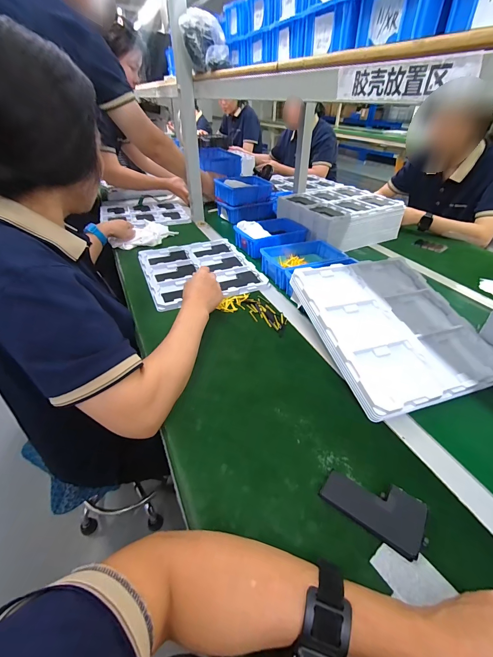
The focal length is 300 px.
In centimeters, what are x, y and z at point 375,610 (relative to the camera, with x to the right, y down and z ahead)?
(10.2, 22.3, 23.7)

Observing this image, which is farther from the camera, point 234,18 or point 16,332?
point 234,18

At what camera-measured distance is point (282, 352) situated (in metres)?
0.56

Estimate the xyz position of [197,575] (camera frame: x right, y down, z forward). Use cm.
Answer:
(-4.0, 20.3, 24.9)

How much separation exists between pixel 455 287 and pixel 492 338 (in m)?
0.26

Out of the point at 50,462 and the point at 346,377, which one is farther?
the point at 50,462

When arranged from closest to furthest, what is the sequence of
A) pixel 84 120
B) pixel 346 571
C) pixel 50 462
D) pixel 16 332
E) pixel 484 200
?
pixel 346 571 → pixel 16 332 → pixel 84 120 → pixel 50 462 → pixel 484 200

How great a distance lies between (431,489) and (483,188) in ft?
3.75

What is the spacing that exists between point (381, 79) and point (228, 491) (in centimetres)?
53.3

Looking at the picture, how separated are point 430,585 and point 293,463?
174mm

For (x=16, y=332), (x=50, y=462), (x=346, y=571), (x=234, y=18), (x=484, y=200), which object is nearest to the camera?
(x=346, y=571)

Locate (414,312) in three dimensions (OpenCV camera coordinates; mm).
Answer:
(335, -32, 588)

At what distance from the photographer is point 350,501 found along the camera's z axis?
13.85 inches

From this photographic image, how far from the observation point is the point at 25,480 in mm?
1141

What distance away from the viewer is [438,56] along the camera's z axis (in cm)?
29.1

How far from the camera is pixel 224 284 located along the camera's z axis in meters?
0.74

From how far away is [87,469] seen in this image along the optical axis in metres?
0.63

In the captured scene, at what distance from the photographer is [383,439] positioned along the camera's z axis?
0.42 m

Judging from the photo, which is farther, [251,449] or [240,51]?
[240,51]

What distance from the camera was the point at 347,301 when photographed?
1.873 feet

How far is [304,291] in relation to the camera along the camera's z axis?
0.58 metres

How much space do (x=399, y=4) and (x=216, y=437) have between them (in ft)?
1.96

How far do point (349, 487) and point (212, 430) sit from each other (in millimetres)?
193
